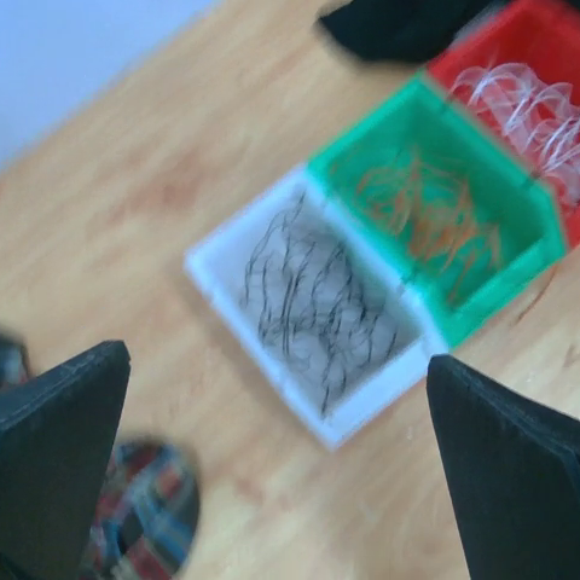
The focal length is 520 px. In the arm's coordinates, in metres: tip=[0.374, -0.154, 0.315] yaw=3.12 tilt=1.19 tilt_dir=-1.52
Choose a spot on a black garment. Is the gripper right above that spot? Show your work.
Black garment: at (399, 30)
Spot straight below the gripper: (338, 423)
Offset right in the image ≈ 0.062 m
Offset up in the image ≈ 0.344 m
Image right, in the arm's axes = (cos(yaw), sin(yaw)) = (cos(3.12), sin(3.12)) = (-1.000, 0.022)
Image up, in the arm's axes = (-sin(yaw), cos(yaw)) = (-0.022, -1.000)
Move = offset right × image right + offset up × image up = 0.062 × (-1.000, 0.022) + 0.344 × (-0.022, -1.000) = (-0.070, -0.343) m
Target = tip + move = (0.374, -0.154) + (-0.070, -0.343) = (0.304, -0.497) m
Length of the move = √((-0.070)² + (-0.343)²) = 0.350 m
Lined up (within 0.02 m)? 0.350 ≥ 0.02, so no
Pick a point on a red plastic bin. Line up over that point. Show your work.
Red plastic bin: at (534, 35)
Spot straight below the gripper: (338, 423)
Offset right in the image ≈ 0.171 m
Offset up in the image ≈ 0.317 m
Image right, in the arm's axes = (cos(yaw), sin(yaw)) = (cos(3.12), sin(3.12)) = (-1.000, 0.022)
Image up, in the arm's axes = (-sin(yaw), cos(yaw)) = (-0.022, -1.000)
Move = offset right × image right + offset up × image up = 0.171 × (-1.000, 0.022) + 0.317 × (-0.022, -1.000) = (-0.178, -0.313) m
Target = tip + move = (0.374, -0.154) + (-0.178, -0.313) = (0.196, -0.467) m
Length of the move = √((-0.178)² + (-0.313)²) = 0.360 m
Lined up to begin with (within 0.02 m)? 0.360 ≥ 0.02, so no
